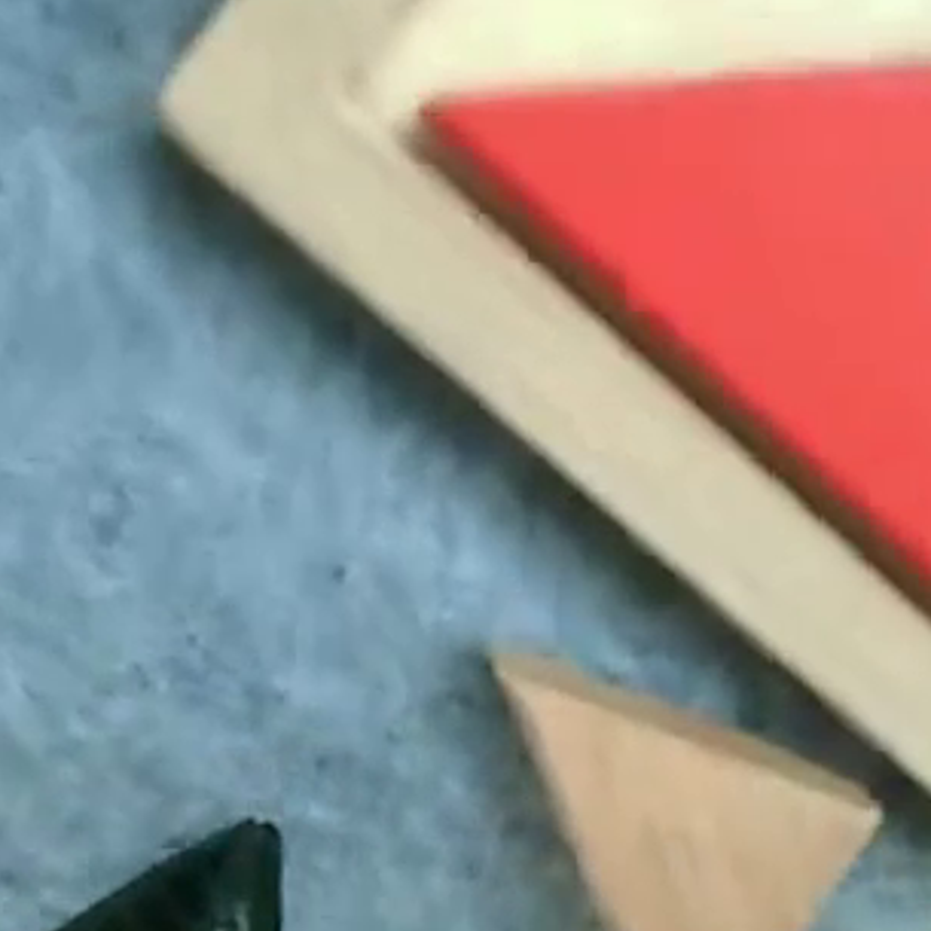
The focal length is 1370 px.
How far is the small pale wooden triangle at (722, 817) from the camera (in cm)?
11.1
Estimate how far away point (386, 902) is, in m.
0.126
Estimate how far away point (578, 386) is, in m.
0.102
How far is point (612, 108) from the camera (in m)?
0.093
